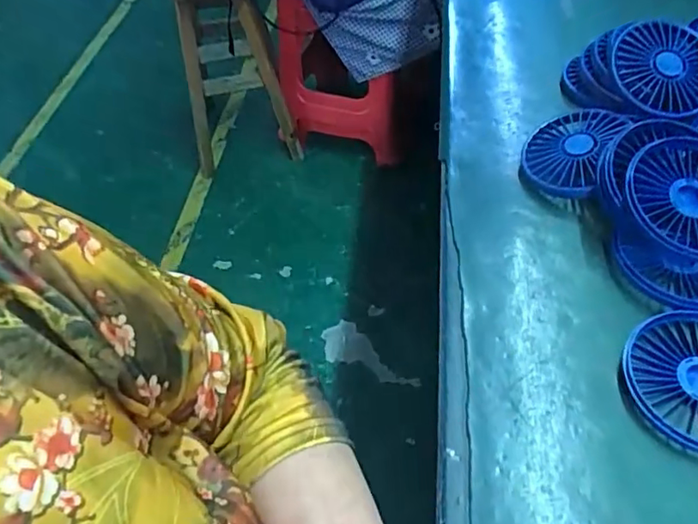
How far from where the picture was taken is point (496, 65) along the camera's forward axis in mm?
538

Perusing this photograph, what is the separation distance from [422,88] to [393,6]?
19.8cm

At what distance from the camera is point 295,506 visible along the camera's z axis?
261mm

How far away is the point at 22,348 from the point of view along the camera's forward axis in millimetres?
185

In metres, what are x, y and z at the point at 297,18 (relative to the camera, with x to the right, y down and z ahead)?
(-0.108, -0.514, 1.171)

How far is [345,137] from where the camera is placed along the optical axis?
1384mm

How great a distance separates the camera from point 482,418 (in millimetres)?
325

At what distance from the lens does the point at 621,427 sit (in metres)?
0.31

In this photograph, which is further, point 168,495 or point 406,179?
point 406,179

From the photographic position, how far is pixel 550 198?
1.363 ft

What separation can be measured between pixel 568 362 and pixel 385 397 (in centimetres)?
81.3

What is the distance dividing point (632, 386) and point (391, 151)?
1.08 metres

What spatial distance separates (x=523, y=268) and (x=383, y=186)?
3.116ft

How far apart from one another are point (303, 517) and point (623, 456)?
17.7 centimetres

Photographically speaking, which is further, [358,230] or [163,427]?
[358,230]

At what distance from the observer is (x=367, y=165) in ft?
4.64

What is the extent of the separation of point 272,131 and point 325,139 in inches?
5.91

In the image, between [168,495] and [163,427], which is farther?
[163,427]

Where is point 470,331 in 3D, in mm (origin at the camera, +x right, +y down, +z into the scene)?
(79, 45, 363)

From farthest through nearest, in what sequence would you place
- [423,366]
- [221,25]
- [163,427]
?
1. [221,25]
2. [423,366]
3. [163,427]

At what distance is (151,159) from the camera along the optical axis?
189.4 cm

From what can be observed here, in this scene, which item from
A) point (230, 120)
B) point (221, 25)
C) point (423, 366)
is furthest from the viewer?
point (230, 120)

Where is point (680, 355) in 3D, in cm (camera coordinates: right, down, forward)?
(20.1, 5.6, 32.9)
